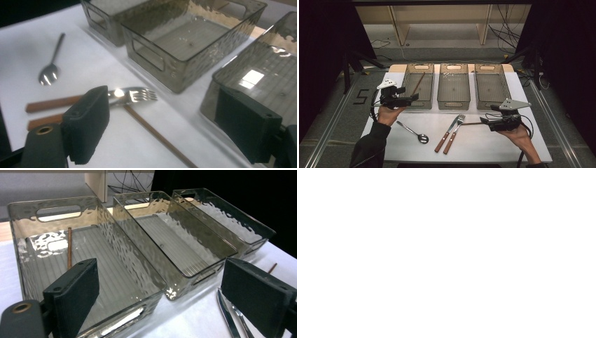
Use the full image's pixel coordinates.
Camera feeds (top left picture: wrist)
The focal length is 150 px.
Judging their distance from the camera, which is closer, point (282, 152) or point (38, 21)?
point (282, 152)

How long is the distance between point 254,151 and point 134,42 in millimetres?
247

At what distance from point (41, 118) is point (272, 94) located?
0.38 metres

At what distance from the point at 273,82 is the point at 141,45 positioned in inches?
9.67

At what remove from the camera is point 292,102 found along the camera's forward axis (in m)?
0.24

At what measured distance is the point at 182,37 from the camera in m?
0.37

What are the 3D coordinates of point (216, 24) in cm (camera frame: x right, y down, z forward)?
(18.1, -15.7, 40.1)

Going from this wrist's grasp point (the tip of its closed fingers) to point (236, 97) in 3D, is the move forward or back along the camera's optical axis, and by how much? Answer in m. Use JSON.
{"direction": "back", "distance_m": 0.032}

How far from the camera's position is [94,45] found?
0.37 m

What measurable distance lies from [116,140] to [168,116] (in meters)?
0.09

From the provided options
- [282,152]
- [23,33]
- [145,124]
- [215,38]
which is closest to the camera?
[282,152]

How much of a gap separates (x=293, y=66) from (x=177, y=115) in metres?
0.26

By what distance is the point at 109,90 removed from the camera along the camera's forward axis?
276 millimetres

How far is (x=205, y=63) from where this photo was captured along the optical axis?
0.26 meters

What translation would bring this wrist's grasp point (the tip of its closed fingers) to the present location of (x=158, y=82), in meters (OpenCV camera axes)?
(0.010, -0.010, 0.171)

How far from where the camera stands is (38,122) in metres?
0.23

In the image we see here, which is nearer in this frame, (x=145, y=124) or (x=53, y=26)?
(x=145, y=124)

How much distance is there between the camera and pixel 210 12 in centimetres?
40.5

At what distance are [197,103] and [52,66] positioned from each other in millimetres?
294

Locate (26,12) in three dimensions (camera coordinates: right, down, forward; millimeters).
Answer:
(-578, -342, 720)

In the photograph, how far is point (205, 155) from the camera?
199mm

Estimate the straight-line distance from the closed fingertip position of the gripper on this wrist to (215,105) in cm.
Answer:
11.8

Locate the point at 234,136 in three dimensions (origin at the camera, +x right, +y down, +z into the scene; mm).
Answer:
(46, 28, 81)

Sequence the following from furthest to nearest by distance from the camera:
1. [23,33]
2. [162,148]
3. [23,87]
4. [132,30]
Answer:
[23,33]
[23,87]
[132,30]
[162,148]

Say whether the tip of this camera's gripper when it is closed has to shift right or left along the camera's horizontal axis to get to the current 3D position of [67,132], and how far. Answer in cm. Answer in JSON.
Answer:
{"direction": "left", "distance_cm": 4.2}

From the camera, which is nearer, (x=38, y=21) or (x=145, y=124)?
(x=145, y=124)

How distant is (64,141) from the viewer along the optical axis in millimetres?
62
